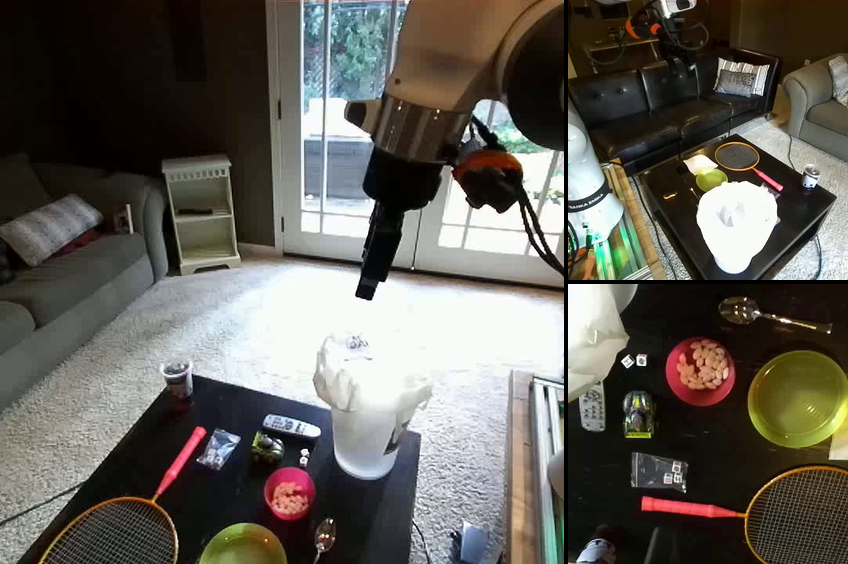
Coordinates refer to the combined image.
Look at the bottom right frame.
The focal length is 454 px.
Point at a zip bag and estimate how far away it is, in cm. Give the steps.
Pixel: (656, 472)
Edge pixels: (631, 469), (686, 475)
Span in the image = √((686 − 631)² + (475 − 469)²) = 55 px
True span ≈ 11.5 cm
Depth = focal length × true span ÷ span in the image = 454 × 11.5 ÷ 55 = 94.9 cm
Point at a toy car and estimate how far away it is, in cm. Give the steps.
Pixel: (638, 415)
Edge pixels: (639, 390), (639, 437)
Span in the image = 437 − 390 = 47 px
True span ≈ 8.8 cm
Depth = focal length × true span ÷ span in the image = 454 × 8.8 ÷ 47 = 85.0 cm
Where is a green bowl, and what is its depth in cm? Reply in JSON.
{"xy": [797, 399], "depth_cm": 84.9}
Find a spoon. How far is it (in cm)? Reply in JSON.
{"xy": [774, 316], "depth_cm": 77.8}
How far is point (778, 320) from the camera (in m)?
0.780
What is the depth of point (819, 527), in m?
1.013
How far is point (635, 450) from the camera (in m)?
0.926
